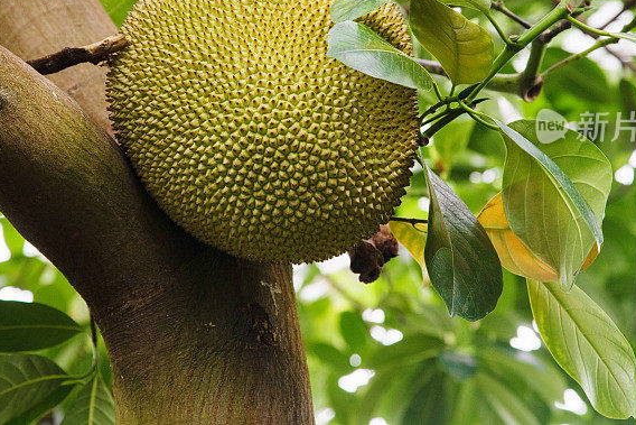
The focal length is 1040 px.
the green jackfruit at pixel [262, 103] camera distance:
84 centimeters
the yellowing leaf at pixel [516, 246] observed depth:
94 centimeters
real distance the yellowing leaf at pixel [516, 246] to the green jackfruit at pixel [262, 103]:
28 centimeters
